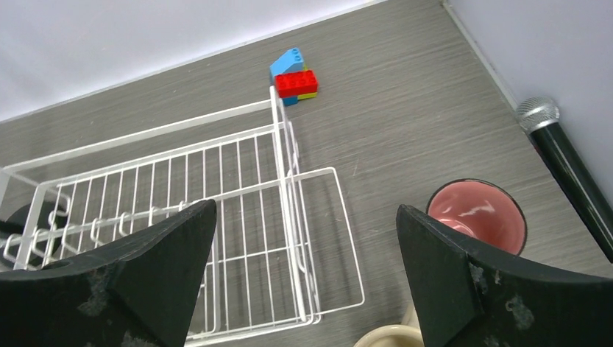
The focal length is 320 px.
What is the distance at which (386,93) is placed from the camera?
19.90 inches

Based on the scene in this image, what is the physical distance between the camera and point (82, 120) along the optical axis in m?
0.605

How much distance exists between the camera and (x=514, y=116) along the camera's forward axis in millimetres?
450

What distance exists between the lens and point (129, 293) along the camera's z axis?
0.081 meters

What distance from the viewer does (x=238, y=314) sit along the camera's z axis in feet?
1.316

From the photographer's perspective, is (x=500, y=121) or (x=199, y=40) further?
(x=199, y=40)

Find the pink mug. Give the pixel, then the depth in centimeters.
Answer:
[476,215], 29.4 centimeters

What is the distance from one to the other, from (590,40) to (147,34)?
65.3cm

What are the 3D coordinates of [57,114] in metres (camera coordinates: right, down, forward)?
(-0.488, -0.116, 0.625)

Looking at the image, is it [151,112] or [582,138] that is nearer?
[582,138]

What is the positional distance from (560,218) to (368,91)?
1.021ft

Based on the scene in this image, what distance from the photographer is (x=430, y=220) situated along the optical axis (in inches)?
4.57

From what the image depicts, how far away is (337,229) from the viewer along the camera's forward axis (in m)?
0.426

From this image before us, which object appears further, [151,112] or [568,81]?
[151,112]

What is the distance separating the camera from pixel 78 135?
591 mm

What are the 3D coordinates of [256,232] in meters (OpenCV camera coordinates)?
(-0.069, 0.082, 0.443)

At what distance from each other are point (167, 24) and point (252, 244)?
424mm

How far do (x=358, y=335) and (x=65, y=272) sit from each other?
36.2 centimetres
